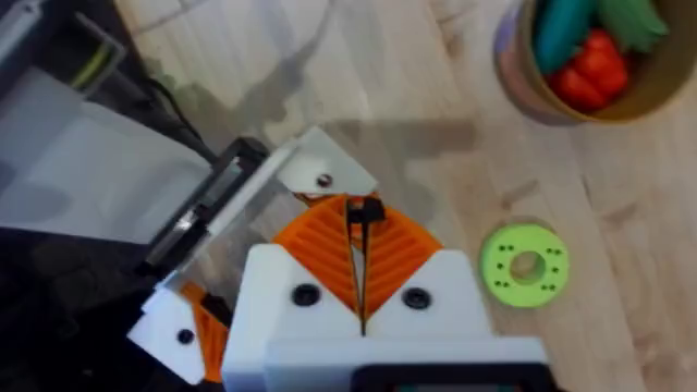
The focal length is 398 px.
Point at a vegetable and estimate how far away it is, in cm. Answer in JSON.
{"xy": [566, 26], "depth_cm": 29.9}
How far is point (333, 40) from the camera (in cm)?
39.6
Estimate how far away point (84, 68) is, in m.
0.127
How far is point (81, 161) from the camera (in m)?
0.162
